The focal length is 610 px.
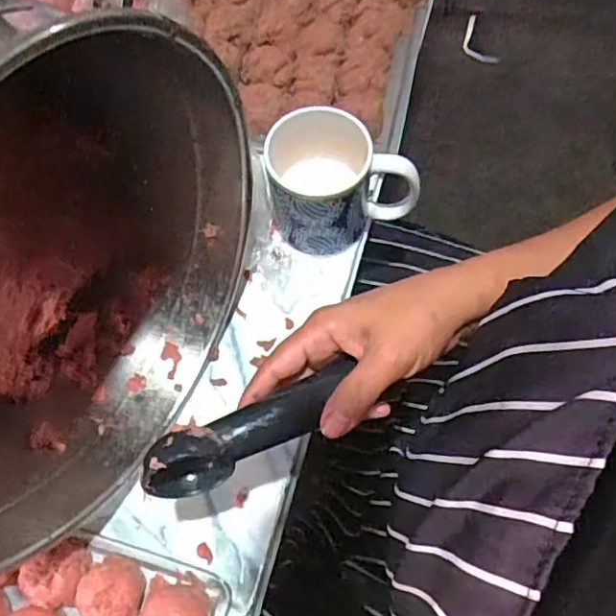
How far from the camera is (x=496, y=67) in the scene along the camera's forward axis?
5.011 feet

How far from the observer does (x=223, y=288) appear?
1.578 feet

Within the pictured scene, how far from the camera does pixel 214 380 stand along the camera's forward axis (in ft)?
1.582

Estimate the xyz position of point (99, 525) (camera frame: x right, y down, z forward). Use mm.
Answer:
(-152, 159, 440)

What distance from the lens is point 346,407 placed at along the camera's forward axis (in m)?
0.329

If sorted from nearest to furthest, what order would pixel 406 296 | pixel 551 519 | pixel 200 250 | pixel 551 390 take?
pixel 551 519
pixel 551 390
pixel 406 296
pixel 200 250

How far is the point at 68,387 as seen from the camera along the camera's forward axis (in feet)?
1.535

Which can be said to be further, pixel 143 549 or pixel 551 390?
pixel 143 549

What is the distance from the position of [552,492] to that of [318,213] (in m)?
0.293

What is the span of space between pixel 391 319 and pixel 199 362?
19.6 centimetres

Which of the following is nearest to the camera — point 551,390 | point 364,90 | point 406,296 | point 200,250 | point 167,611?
point 551,390

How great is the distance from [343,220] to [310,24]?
245 millimetres

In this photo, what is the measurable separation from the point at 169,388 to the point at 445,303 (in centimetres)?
23.5

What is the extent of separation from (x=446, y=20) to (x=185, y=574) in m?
1.306

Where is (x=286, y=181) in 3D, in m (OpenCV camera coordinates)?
(-0.018, -0.104, 0.513)

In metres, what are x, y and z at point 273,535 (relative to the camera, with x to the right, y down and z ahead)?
(-0.025, 0.166, 0.437)

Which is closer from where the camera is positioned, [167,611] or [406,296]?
[406,296]

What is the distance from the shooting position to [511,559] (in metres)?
0.212

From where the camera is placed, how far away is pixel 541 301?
0.256 metres

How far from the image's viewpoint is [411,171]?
463 mm

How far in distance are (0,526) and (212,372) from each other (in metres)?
0.178

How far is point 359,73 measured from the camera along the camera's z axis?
562 millimetres

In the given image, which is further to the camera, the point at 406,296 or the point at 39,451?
the point at 39,451
